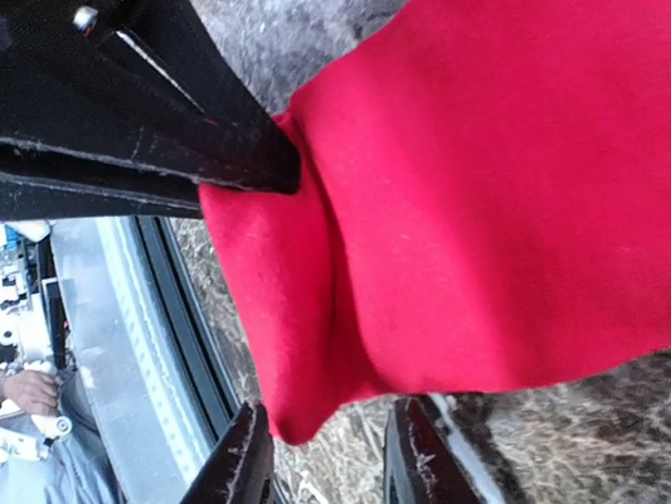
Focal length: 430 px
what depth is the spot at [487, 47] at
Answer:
0.068 m
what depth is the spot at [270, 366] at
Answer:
0.094 m
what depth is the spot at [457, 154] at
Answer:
0.075 m
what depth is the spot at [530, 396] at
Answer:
0.075 m
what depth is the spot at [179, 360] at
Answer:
0.211 m
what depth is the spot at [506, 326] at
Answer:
0.070 m
